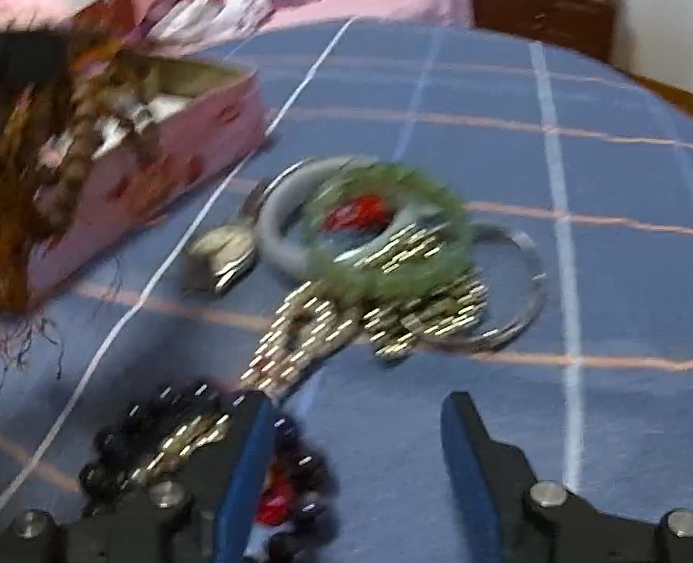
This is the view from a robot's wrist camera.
Camera distance of the spot at column 180, row 20? Use cm.
=> Approx. 90.4 centimetres
depth of the spot at column 341, row 501
Use cm.
=> Approx. 13.4 centimetres
Measure the straight-line distance from the spot at column 341, row 501 to the spot at column 268, row 50. Use cm.
=> Approx. 39.0 centimetres
Which one is farther, camera-wise: the spot at column 415, row 481 or the spot at column 385, row 57?
=> The spot at column 385, row 57
Q: distance between the spot at column 415, row 481 and the spot at column 385, row 57? Use cm.
=> Approx. 34.0 centimetres
